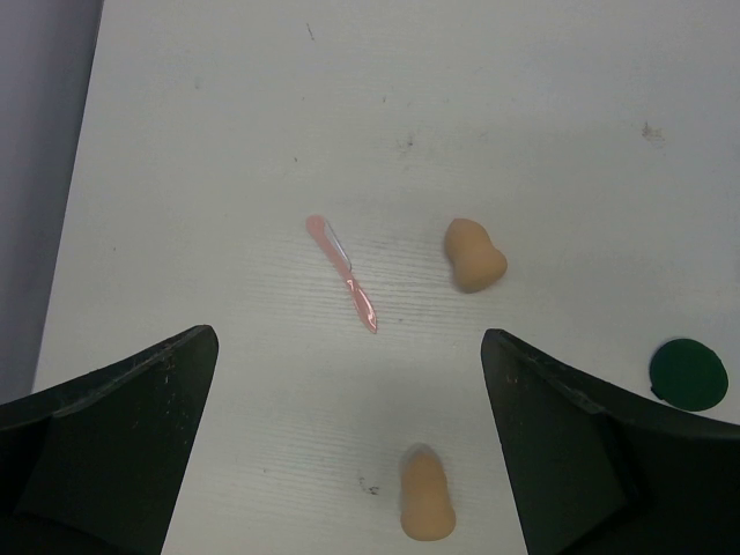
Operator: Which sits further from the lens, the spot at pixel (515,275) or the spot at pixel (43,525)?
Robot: I think the spot at pixel (515,275).
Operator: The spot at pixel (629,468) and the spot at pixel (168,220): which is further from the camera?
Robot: The spot at pixel (168,220), I'd say.
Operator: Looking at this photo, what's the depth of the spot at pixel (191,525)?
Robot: About 13.5 inches from the camera.
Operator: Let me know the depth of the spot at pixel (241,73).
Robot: I'd say 15.2 inches.
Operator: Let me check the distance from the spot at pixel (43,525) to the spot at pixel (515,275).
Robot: I get 12.9 inches.
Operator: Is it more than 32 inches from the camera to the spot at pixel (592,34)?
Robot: no
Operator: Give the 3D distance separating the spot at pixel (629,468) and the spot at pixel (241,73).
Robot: Roughly 16.1 inches in a straight line.
